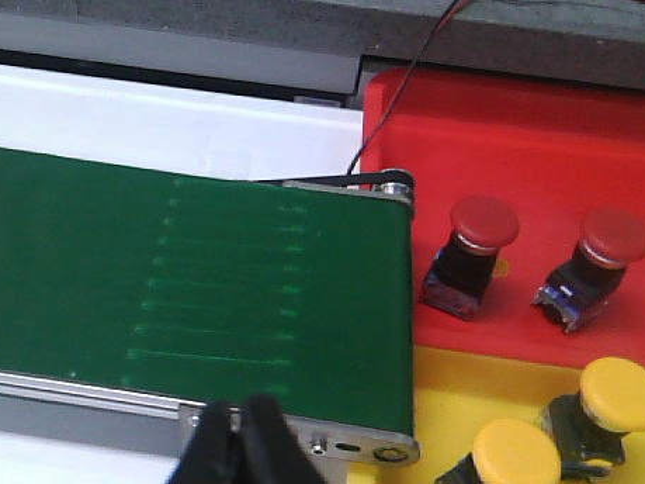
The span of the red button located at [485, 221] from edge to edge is 37 millimetres.
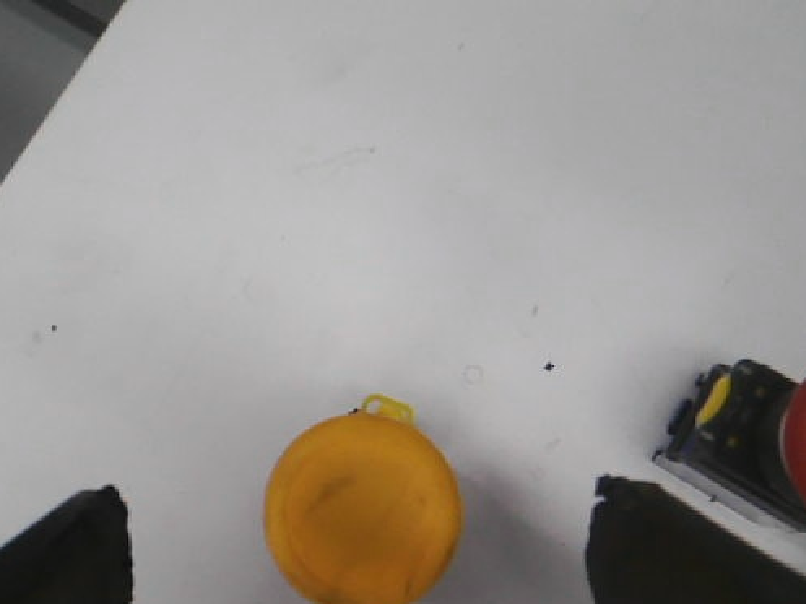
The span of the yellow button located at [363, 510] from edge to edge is 37 millimetres.
